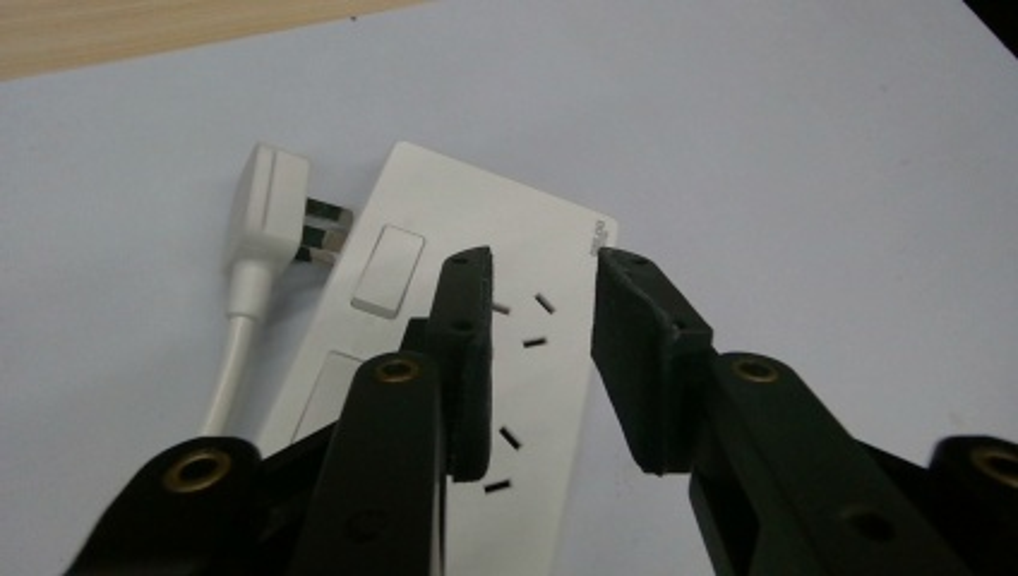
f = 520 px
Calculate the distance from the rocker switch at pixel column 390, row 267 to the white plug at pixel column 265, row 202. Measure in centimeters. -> 4.0
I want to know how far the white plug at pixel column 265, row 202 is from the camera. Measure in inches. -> 6.0
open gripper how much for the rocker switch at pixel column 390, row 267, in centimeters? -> 1.4
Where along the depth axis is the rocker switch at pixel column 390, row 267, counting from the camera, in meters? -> 0.162
